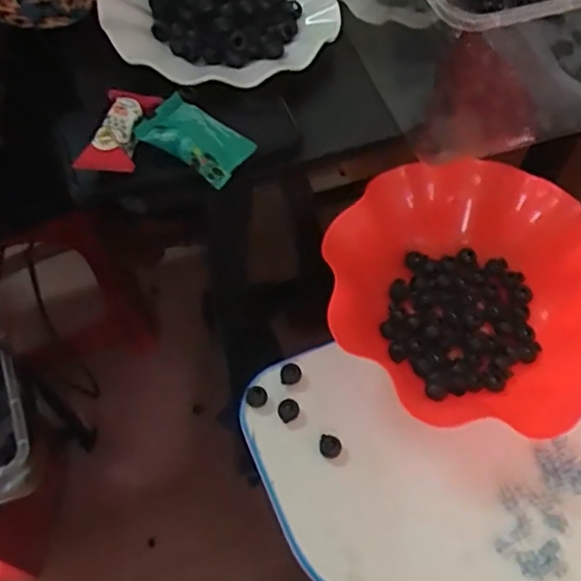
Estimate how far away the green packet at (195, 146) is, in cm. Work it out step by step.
Edges: (143, 118), (232, 176)
Real size ≈ 7.1 cm
Size in the image = √((232 - 143)² + (176 - 118)²) = 106 px
Focal length ≈ 640 px
Distance from the camera = focal length × real size / size in the image = 640 × 7.1 / 106 = 42.9 cm
